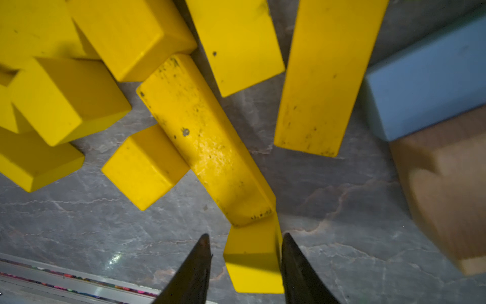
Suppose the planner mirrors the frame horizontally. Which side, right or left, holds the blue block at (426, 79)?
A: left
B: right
A
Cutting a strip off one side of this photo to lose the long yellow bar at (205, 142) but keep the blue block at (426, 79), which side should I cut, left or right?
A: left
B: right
A
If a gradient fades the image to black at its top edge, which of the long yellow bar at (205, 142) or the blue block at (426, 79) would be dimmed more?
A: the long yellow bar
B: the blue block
B
